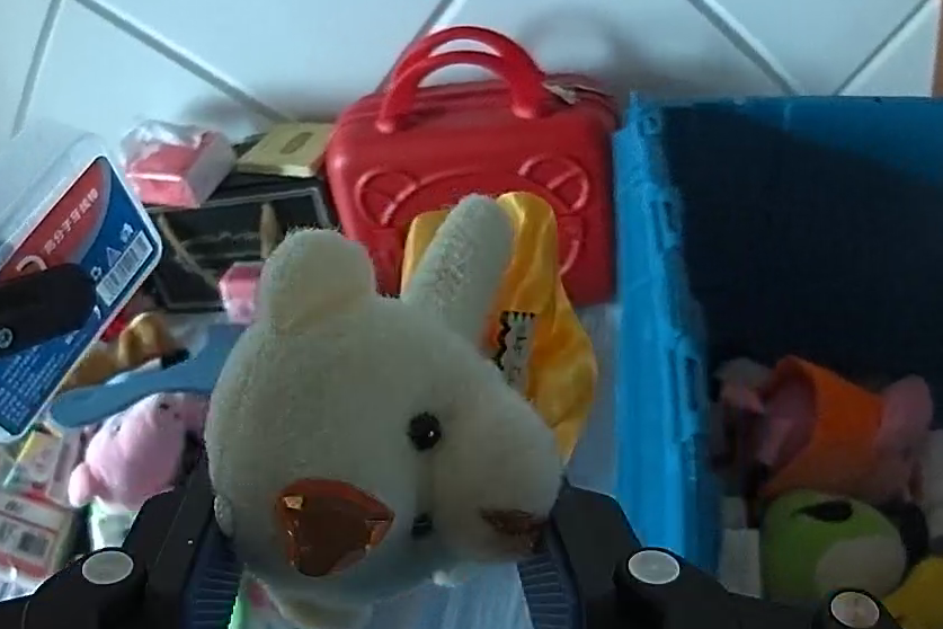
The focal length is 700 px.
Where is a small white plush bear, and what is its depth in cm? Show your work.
Location: (373, 457)
Opposite edges: (209, 455), (515, 390)
Size in pixels = sqrt((515 - 209)^2 + (455 - 390)^2) = 313 px
Physical size: about 4.4 cm
Depth = focal length * physical size / size in pixels = 700 * 4.4 / 313 = 9.8 cm
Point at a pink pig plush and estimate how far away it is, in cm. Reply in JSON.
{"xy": [129, 457], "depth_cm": 51.3}
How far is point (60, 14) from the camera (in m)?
0.81
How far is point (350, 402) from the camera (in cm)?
9.1
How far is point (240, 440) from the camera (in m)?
0.09
